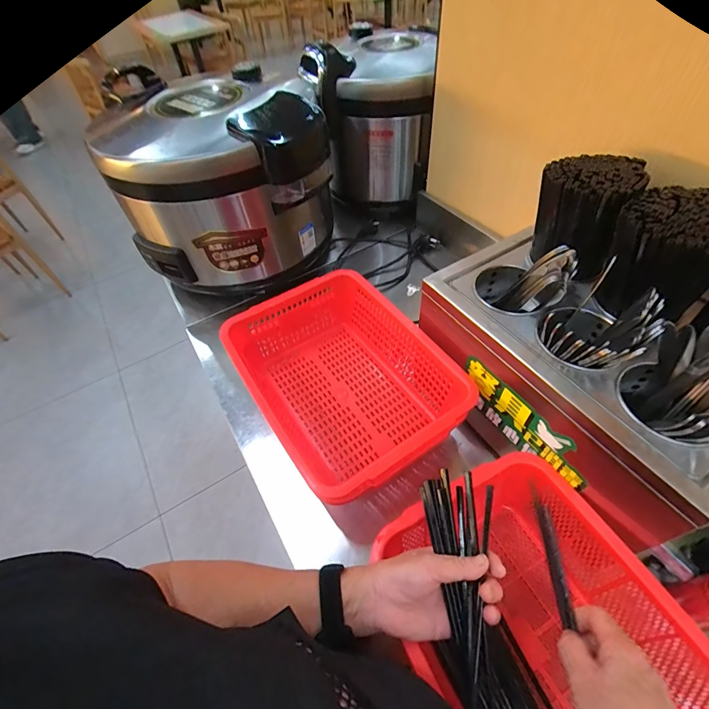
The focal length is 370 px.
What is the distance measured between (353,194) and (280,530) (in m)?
0.821

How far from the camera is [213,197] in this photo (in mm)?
665

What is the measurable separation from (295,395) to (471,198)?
1.996 feet

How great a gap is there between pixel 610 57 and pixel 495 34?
19.3cm

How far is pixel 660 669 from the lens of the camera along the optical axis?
400 millimetres

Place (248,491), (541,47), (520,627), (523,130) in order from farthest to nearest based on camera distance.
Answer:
(248,491) > (523,130) > (541,47) > (520,627)

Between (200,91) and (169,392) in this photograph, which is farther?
(169,392)

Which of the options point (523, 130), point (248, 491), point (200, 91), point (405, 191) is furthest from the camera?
point (248, 491)

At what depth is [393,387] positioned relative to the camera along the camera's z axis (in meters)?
0.639

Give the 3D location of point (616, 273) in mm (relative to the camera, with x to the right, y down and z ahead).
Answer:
(311, -96, 443)

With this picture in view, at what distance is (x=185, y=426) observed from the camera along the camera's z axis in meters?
1.630

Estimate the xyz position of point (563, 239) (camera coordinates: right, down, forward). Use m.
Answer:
(0.271, -0.150, 0.484)

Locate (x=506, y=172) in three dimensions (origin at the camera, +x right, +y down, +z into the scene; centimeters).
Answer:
(30.4, -36.4, 74.5)

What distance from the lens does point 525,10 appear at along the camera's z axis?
0.558 metres

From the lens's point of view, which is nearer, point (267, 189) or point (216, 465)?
point (267, 189)

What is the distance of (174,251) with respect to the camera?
2.435ft

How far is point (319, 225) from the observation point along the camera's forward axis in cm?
81.4

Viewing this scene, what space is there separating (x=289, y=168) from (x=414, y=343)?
1.297 ft

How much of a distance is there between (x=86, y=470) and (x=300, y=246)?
153.8 centimetres

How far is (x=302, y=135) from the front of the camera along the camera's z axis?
662 millimetres

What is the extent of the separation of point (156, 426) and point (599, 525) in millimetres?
1708

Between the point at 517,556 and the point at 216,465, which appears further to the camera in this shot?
the point at 216,465

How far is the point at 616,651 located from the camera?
11.85 inches
